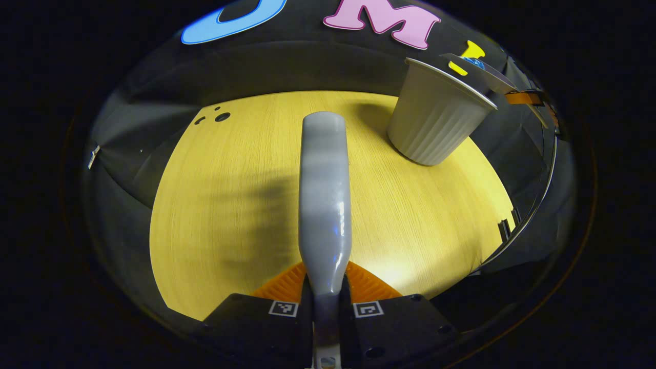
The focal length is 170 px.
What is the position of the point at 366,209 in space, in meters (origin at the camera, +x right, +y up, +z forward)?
(0.067, -0.044, 0.270)

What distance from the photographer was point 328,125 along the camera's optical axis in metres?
0.12

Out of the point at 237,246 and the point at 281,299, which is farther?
the point at 237,246

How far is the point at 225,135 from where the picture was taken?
343 millimetres

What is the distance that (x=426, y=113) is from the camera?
23.0cm

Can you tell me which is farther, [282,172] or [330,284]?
[282,172]

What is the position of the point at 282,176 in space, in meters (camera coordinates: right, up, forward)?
(-0.081, 0.023, 0.288)

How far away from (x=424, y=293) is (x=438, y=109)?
1.192ft

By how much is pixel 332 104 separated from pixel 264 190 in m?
0.37

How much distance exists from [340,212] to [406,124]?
295 millimetres

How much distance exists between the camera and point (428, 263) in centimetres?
22.1

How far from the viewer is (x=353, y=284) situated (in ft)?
0.31

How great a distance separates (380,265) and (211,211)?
302mm

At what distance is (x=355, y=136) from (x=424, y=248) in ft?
1.03

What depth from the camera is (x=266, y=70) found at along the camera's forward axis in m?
0.36

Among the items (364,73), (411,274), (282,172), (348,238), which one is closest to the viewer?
(348,238)

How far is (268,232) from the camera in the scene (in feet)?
0.76

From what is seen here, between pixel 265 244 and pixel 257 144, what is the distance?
0.791ft

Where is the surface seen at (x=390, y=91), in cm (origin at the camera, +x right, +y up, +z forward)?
(24.7, 42.5, 50.4)

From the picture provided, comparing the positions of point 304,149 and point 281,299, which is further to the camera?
point 304,149

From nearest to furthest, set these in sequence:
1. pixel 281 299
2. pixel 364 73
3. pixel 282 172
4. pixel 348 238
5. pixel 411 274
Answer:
pixel 281 299 → pixel 348 238 → pixel 411 274 → pixel 282 172 → pixel 364 73

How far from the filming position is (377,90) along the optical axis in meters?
0.51

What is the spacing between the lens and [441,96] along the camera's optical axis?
0.585 feet
